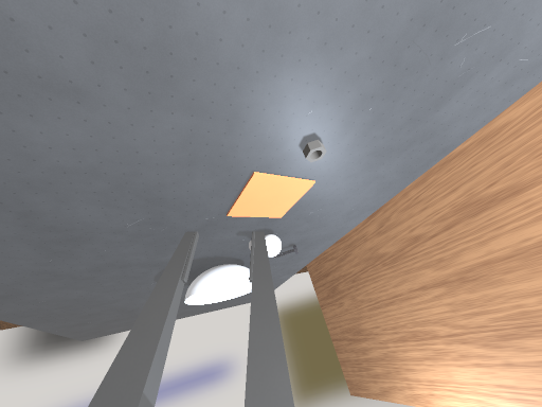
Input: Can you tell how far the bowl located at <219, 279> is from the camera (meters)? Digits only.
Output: 0.41
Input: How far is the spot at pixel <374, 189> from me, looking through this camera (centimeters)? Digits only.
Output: 35
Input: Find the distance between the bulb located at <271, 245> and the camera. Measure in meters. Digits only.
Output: 0.37
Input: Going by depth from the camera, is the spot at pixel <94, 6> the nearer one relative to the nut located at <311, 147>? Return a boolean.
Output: true
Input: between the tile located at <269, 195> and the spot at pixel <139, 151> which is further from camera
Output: tile located at <269, 195>
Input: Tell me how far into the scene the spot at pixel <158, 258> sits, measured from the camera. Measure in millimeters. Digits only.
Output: 356
